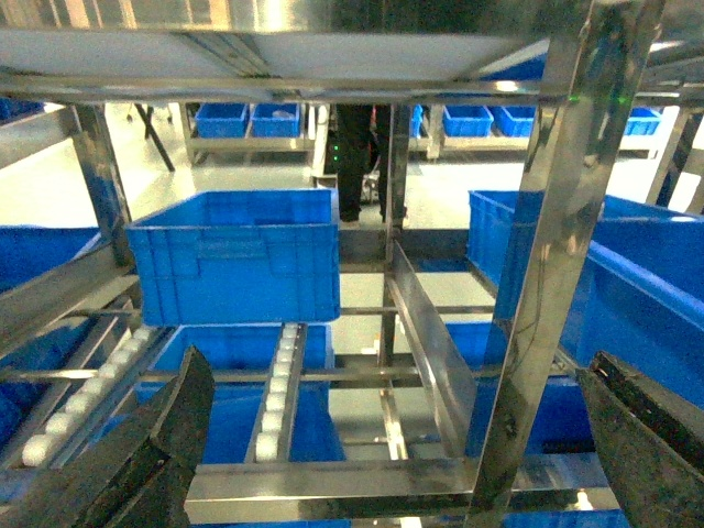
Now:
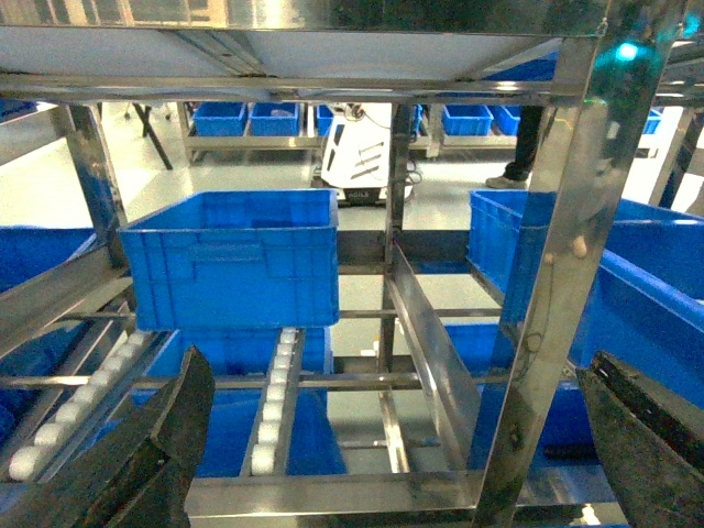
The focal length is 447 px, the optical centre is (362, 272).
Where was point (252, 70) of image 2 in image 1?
[257, 71]
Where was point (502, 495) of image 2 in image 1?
[498, 481]
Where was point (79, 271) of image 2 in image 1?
[85, 268]
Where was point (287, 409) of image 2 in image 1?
[290, 401]
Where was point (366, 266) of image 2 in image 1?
[367, 265]
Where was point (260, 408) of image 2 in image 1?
[263, 400]
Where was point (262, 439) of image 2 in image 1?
[265, 428]
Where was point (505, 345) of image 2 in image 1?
[499, 334]
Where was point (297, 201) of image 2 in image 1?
[299, 200]
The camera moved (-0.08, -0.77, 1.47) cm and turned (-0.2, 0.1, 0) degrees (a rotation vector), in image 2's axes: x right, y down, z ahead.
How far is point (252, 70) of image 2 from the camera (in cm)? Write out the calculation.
In image 1: (257, 71)
Lens distortion: small
Without the rotation = (257, 71) rotated by (0.2, -0.1, 0) degrees = (256, 69)
Parallax in x = 256 − 252 = 4 px, too small to triangulate
Depth by eye ≈ 40.2 cm
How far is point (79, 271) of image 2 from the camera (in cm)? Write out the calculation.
In image 1: (85, 268)
Lens distortion: small
Without the rotation = (85, 268) rotated by (0.2, -0.1, 0) degrees = (84, 266)
Parallax in x = 84 − 79 = 5 px, too small to triangulate
Depth by eye ≈ 91.6 cm
